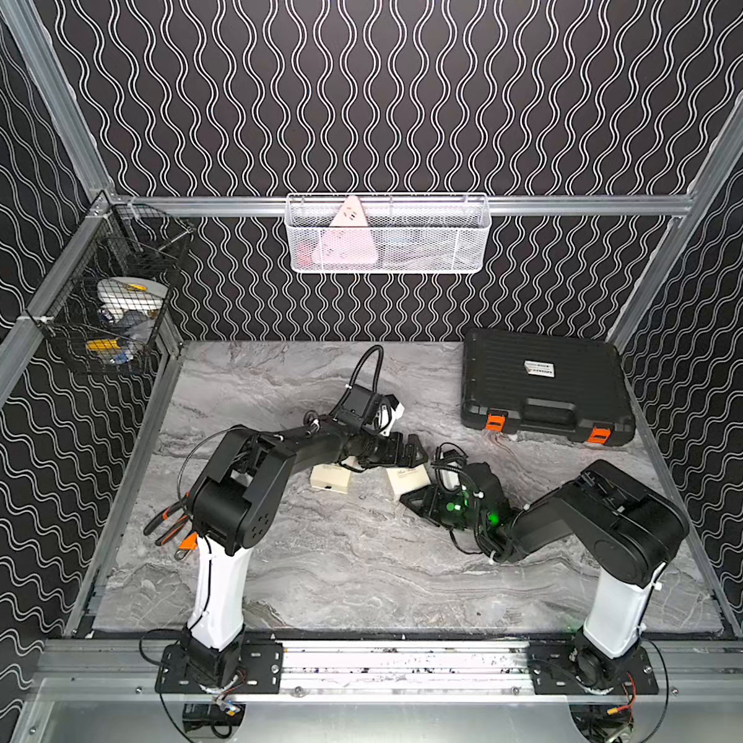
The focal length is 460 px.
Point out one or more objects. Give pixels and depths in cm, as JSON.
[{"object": "cream drawer jewelry box", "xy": [324, 476], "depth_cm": 95.5}, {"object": "pink triangular card", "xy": [350, 241], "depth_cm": 87.8}, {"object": "black wire corner basket", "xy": [105, 309], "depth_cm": 84.5}, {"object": "black plastic tool case", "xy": [512, 382], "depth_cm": 106.5}, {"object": "aluminium front rail", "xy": [707, 671], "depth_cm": 77.3}]
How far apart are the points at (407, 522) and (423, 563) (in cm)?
8.2
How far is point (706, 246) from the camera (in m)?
0.935
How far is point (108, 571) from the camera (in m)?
0.878
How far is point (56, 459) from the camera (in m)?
0.805
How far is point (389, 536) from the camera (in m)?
0.904
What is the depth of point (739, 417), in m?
0.826
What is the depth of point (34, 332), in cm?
71.0
